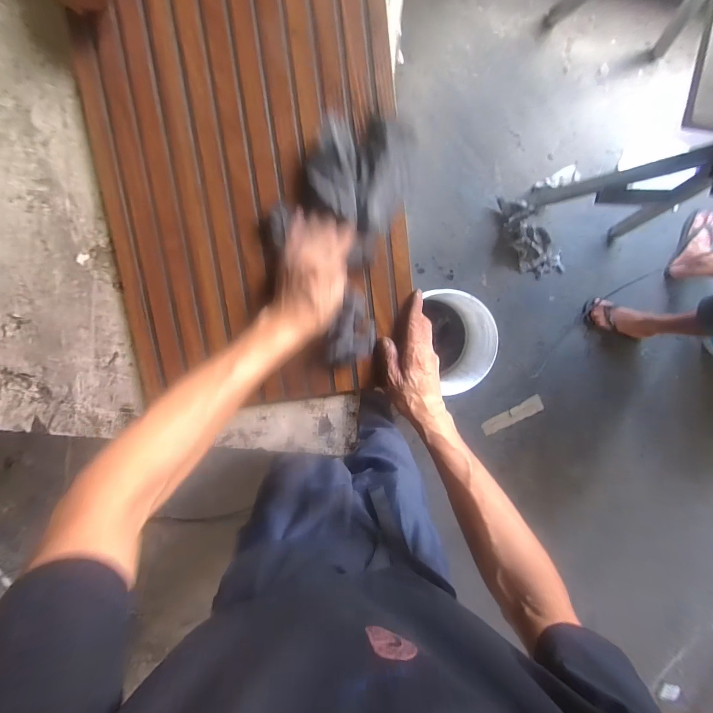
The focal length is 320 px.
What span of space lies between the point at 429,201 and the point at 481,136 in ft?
1.025

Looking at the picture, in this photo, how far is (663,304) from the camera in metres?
1.236

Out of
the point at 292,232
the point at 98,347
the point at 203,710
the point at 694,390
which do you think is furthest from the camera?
the point at 694,390

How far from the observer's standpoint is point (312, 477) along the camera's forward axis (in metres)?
0.673

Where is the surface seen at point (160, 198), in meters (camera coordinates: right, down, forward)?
(-0.245, -0.197, 0.397)

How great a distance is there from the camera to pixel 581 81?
1.135 m

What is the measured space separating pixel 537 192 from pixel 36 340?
141.4 cm

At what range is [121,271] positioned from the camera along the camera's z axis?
1.346 feet

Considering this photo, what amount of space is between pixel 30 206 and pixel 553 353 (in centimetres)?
149.2

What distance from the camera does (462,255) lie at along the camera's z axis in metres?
1.216

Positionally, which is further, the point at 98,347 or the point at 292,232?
the point at 98,347

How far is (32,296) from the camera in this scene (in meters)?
0.425

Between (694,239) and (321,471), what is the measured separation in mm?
1551

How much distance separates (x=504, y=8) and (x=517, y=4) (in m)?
0.049

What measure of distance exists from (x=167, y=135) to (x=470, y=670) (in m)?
0.605

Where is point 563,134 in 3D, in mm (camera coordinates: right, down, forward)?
(759, -813, 1170)

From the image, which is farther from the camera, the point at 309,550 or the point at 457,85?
the point at 457,85

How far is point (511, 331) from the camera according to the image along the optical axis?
4.175 ft

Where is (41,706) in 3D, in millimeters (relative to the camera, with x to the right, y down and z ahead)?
(-148, 164, 149)

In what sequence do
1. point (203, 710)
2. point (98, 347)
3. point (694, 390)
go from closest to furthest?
1. point (203, 710)
2. point (98, 347)
3. point (694, 390)

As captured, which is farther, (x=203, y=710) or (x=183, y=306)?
(x=183, y=306)

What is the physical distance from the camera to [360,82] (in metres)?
0.387

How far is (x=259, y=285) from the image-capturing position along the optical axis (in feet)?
1.365
